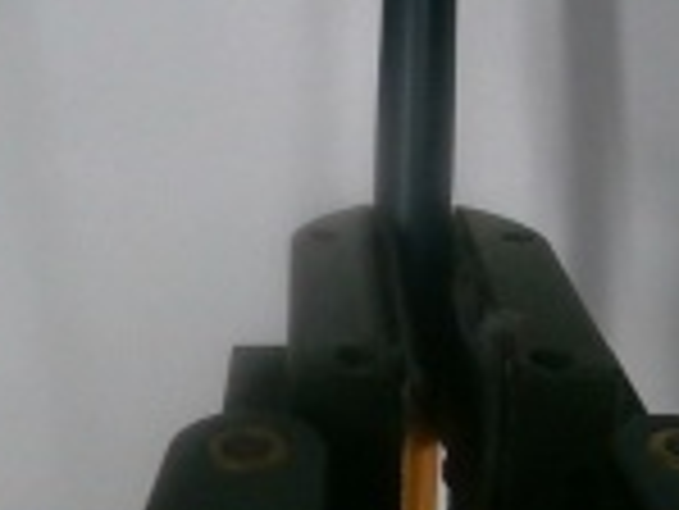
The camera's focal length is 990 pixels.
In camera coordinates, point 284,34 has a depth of 16.6 centimeters.
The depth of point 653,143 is 15.7 centimeters.
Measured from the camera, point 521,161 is 16.2 centimeters away.
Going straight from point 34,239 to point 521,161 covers 9.0 centimeters.
